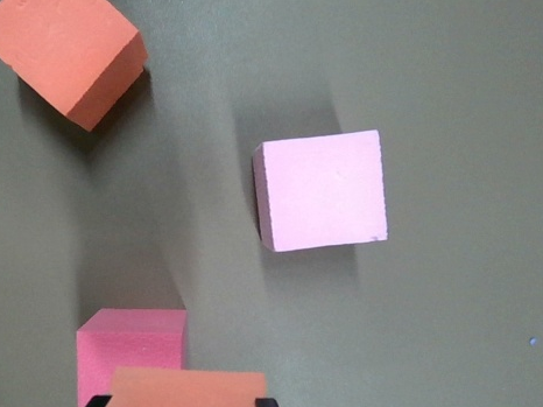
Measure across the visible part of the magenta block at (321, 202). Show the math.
True span: about 5.8 cm
Endpoints: (314, 137), (326, 245)
Apparent span = sqrt((326 - 314)^2 + (245 - 137)^2) = 109 px
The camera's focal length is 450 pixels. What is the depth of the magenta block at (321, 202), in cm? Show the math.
Depth = focal length * true span / apparent span = 450 * 5.8 / 109 = 23.9 cm
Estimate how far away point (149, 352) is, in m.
0.254
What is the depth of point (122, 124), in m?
0.294
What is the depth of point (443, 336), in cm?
31.8
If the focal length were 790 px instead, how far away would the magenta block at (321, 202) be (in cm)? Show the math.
Depth = focal length * true span / apparent span = 790 * 5.8 / 109 = 42.0 cm
